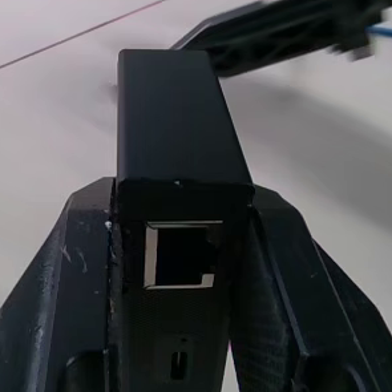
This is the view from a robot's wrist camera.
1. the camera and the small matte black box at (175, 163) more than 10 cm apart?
No
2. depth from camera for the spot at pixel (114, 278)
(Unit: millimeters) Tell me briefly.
Measured from the camera, the spot at pixel (114, 278) is 68 mm away.
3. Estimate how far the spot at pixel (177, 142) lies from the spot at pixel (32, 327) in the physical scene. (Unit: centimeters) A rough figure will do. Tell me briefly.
Going straight from the spot at pixel (32, 327) to the spot at pixel (177, 142) covers 4 cm.
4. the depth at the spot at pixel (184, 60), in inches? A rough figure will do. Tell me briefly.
The estimated depth of the spot at pixel (184, 60) from the camera is 4 in.
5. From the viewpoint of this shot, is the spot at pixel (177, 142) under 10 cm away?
Yes
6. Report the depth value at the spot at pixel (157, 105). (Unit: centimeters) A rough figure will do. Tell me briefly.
Measured from the camera, the spot at pixel (157, 105) is 9 cm away.
